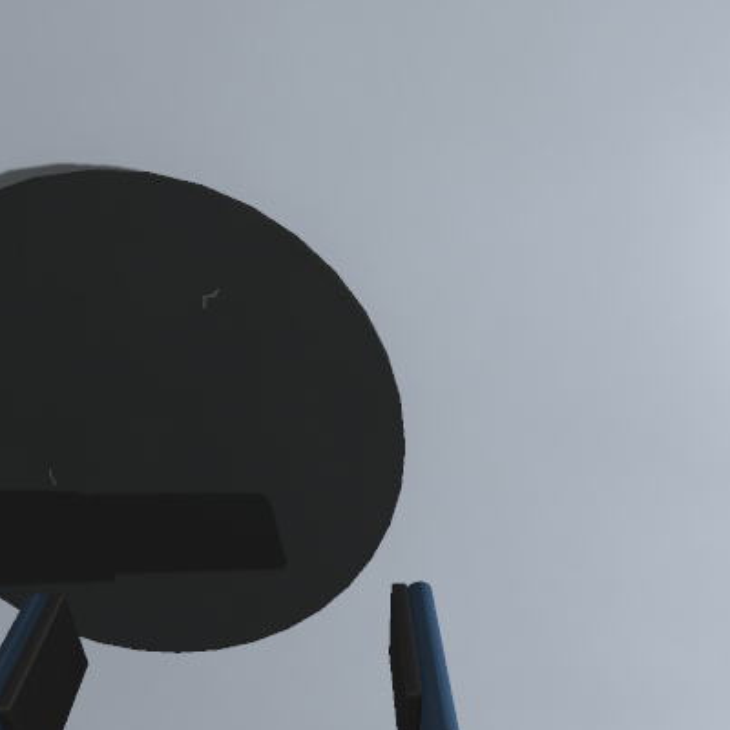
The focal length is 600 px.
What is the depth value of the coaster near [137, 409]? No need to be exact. approximately 4 inches
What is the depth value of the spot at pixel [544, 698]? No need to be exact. approximately 5 inches
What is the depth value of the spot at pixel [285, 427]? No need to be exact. approximately 4 inches
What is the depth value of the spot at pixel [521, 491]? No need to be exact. approximately 5 inches
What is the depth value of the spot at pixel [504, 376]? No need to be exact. approximately 4 inches
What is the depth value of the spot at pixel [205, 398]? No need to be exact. approximately 4 inches
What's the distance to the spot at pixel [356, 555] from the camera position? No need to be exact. approximately 5 inches
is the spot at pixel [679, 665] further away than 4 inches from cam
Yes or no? yes
